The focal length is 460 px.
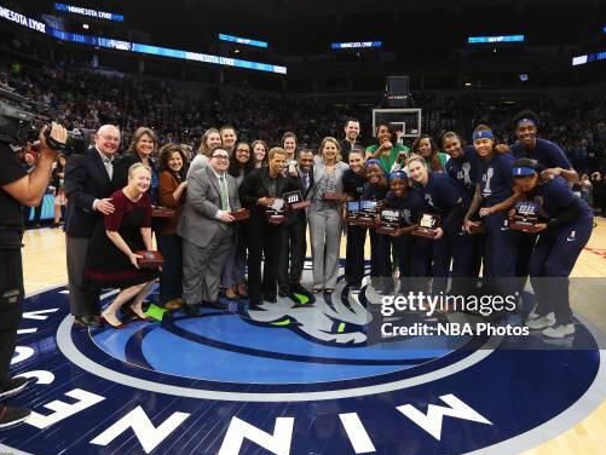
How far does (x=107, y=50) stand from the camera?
24.5m

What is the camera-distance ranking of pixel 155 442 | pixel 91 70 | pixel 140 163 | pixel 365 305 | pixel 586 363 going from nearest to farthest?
pixel 155 442 → pixel 586 363 → pixel 140 163 → pixel 365 305 → pixel 91 70

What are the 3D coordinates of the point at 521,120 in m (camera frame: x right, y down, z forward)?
(1.89, -0.92, 3.96)

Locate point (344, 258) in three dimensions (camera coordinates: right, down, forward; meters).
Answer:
(0.65, 0.49, 7.21)

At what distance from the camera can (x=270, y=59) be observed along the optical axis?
29278mm

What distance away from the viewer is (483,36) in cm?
2639

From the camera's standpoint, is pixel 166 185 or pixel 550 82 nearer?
pixel 166 185

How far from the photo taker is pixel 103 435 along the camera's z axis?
2.31 m

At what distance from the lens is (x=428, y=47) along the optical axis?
27451mm

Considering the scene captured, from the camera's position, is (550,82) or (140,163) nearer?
(140,163)

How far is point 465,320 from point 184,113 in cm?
2452

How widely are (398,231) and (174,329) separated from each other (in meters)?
2.23

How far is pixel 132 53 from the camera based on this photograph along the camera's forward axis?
2533cm

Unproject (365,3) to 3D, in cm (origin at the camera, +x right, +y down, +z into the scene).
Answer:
(369, -1315, 2691)

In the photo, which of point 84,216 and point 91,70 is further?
point 91,70

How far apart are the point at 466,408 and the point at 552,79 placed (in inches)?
1188

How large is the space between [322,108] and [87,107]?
14217 mm

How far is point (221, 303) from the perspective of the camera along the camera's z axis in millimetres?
4676

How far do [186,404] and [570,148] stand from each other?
25.0 m

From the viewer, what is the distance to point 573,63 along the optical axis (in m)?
26.2

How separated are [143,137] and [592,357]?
4.10 m

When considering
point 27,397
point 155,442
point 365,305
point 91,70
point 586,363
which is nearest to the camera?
point 155,442

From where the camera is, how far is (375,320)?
4181mm
